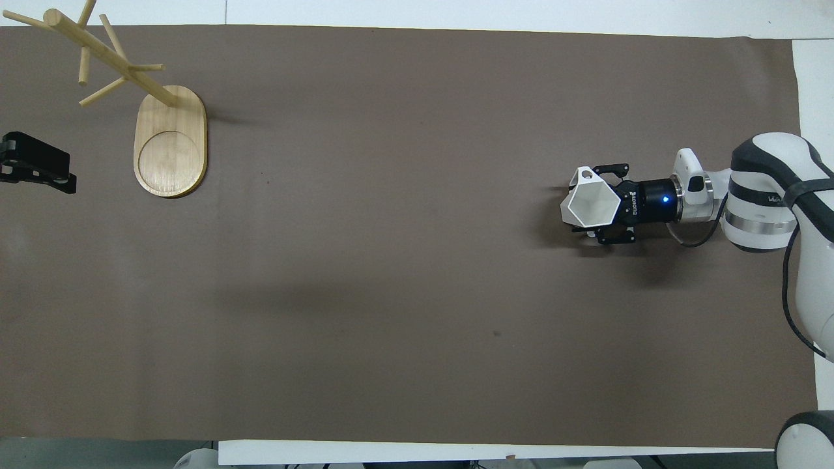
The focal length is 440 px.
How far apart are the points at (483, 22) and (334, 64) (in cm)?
30.8
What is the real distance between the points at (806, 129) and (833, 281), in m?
0.56
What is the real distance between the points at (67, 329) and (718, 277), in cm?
123.7
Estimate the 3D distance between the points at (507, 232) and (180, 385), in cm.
67.1
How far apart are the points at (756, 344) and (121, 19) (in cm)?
139.0
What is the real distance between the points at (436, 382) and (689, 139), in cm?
68.5
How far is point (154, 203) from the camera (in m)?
0.85
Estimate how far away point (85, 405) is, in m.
0.81
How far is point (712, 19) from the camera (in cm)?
89.3
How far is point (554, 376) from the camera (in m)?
0.83
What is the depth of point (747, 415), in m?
0.82
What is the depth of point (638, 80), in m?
0.88
